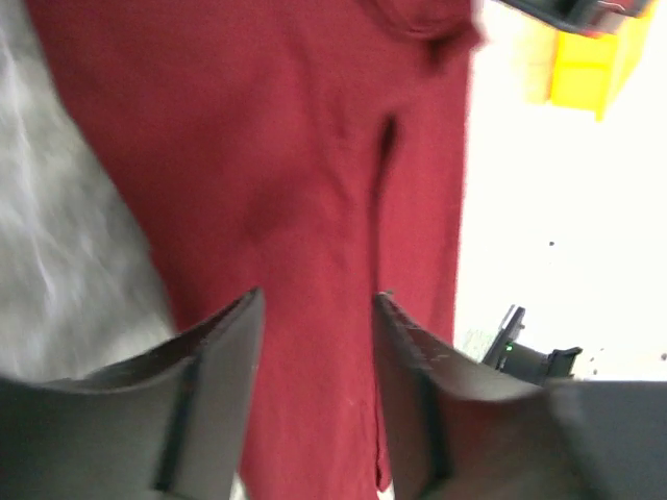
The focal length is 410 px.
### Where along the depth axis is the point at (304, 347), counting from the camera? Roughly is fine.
22 cm.

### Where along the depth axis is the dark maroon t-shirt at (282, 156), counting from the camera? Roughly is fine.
16 cm.

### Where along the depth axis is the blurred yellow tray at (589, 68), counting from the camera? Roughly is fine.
43 cm.

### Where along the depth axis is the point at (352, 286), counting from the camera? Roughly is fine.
24 cm.

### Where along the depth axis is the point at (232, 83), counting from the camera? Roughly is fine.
13 cm.

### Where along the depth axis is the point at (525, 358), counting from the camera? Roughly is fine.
63 cm.

